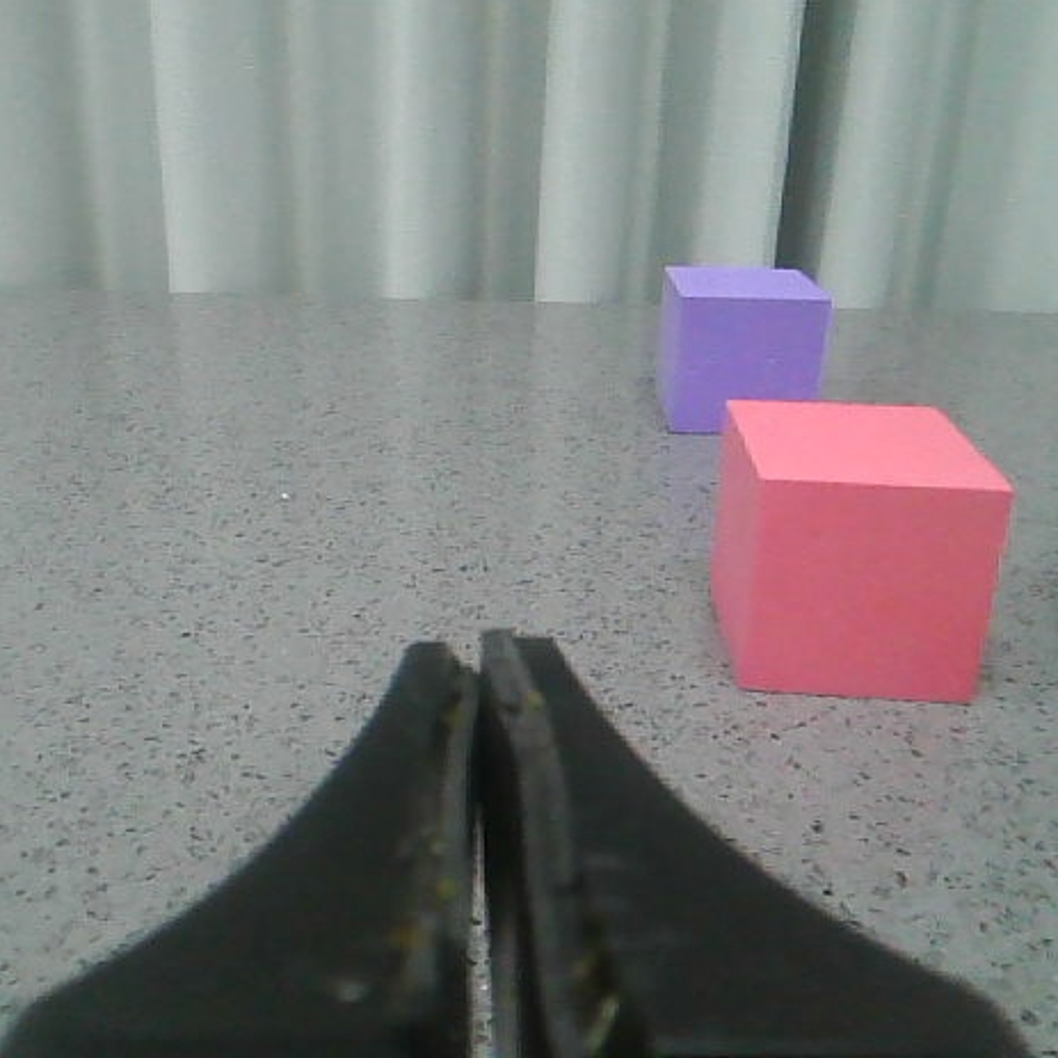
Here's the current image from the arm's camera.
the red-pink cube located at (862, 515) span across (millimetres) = 74
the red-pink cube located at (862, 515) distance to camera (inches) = 10.7
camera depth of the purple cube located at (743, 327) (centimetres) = 45.3
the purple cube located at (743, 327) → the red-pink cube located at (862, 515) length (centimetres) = 19.5
